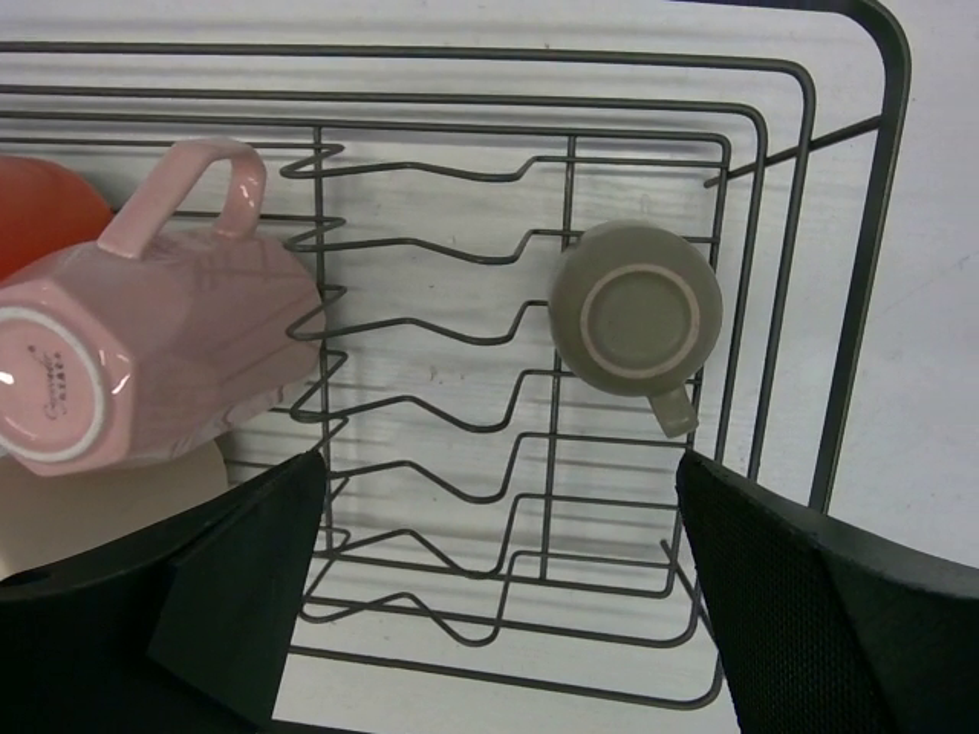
Would moving the pale beige cup at pixel (634, 306) a bit to the right, as the camera sees it, bring it sideways closer to the orange cup at pixel (52, 213)?
no
A vertical partition drawn in the image halfway between the pale beige cup at pixel (634, 306) and the pink cup at pixel (144, 343) splits the picture in two. Which part holds the pink cup at pixel (144, 343): left or right?
left
If this image were spun half a turn, would the gripper appear left of the pink cup at pixel (144, 343)?
yes
If this photo were flipped left to right, which half would the orange cup at pixel (52, 213) appear in, right or left?
right
